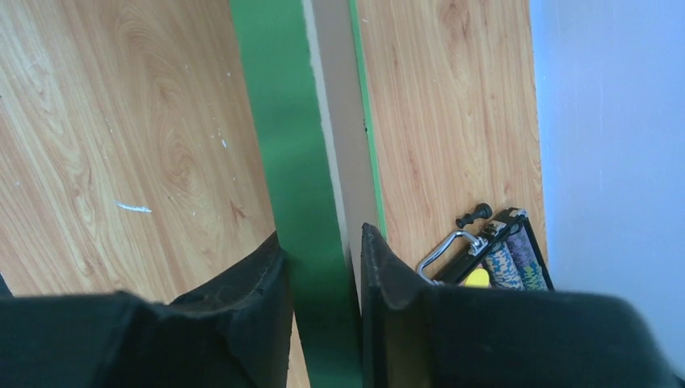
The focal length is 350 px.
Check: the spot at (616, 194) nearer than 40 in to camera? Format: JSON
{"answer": true}
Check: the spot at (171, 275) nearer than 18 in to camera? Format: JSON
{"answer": true}
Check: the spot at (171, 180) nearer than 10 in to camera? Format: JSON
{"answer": false}
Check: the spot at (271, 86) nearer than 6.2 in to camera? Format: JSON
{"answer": true}
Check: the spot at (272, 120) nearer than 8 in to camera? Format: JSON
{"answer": true}
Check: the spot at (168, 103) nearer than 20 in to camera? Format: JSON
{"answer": true}
